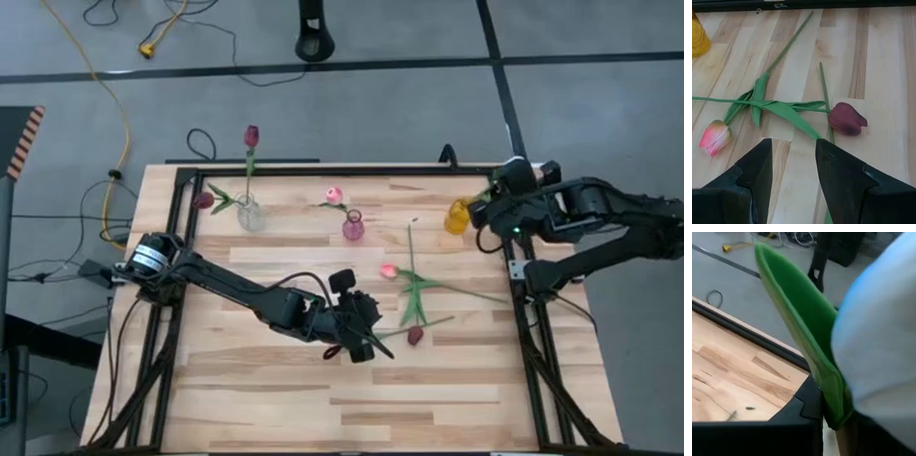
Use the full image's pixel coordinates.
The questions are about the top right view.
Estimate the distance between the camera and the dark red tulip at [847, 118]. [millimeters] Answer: 253
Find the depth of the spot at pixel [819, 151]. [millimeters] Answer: 99
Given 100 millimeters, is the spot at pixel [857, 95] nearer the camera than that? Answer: No.
